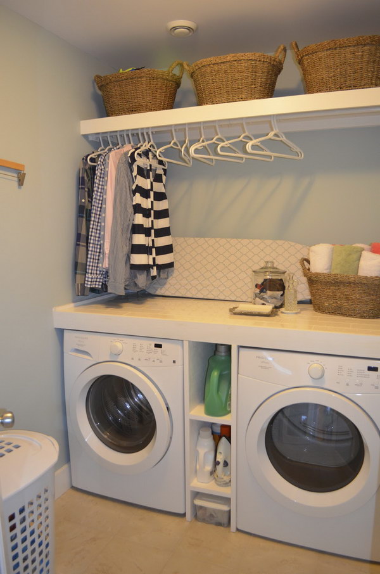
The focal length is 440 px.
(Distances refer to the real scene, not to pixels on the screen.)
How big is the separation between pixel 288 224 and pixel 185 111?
0.83m

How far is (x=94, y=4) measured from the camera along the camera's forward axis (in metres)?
1.81

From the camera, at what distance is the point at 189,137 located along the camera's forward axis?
2.41 metres

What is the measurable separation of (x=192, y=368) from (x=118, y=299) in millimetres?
758

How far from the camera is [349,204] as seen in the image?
231 cm

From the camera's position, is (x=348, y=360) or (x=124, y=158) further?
(x=124, y=158)

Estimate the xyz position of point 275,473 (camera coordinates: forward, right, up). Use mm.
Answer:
(1878, 364, -791)

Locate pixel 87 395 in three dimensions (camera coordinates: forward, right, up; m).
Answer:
(2.20, -0.51, -0.54)

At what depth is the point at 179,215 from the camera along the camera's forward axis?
106 inches

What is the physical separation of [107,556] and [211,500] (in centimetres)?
51

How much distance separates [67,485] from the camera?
7.61ft

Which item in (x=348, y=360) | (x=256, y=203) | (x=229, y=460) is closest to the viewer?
(x=348, y=360)

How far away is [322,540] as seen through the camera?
185cm

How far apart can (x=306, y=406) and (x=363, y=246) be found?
0.79 m

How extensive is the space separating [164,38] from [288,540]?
7.78 ft

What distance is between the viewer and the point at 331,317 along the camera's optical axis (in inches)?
79.5

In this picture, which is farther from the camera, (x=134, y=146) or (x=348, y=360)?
(x=134, y=146)

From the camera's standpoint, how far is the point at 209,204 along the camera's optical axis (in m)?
2.60

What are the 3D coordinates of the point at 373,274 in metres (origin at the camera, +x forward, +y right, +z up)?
(1.92, 0.79, 0.05)

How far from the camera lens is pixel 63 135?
87.0 inches

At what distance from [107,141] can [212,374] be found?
1.43 metres

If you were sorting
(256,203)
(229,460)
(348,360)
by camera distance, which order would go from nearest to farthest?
(348,360), (229,460), (256,203)

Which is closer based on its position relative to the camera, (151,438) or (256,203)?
(151,438)
